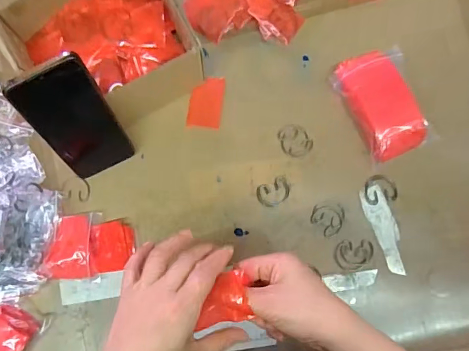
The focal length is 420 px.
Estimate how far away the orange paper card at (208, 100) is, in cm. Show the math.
Edge pixels: (209, 77), (203, 128)
Physical size ≈ 6.4 cm
Size in pixels = √((209 - 203)² + (128 - 77)²) = 51 px
Depth = focal length · physical size / size in pixels = 420 · 6.4 / 51 = 52.7 cm
